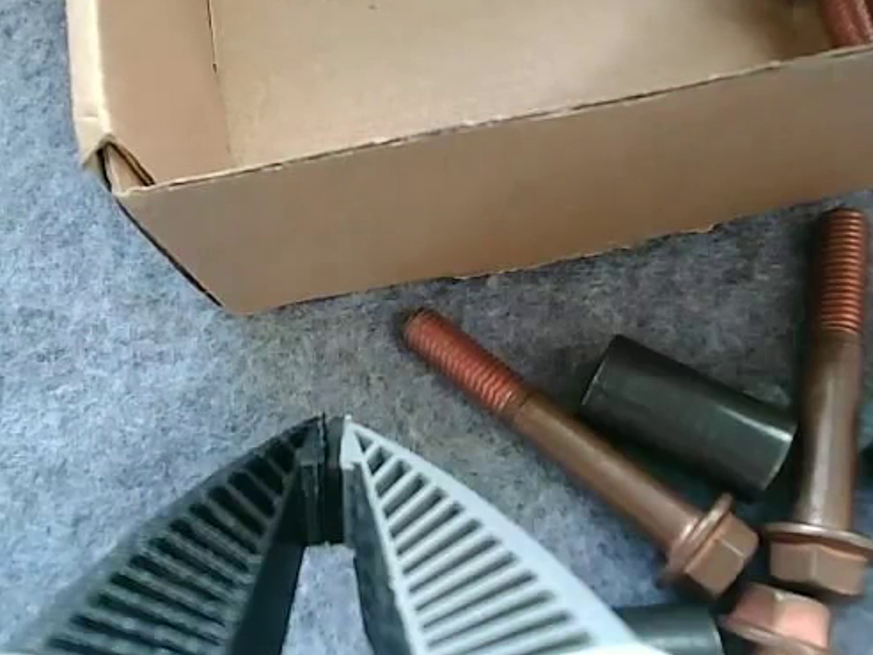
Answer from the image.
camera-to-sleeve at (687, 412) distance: 13 centimeters
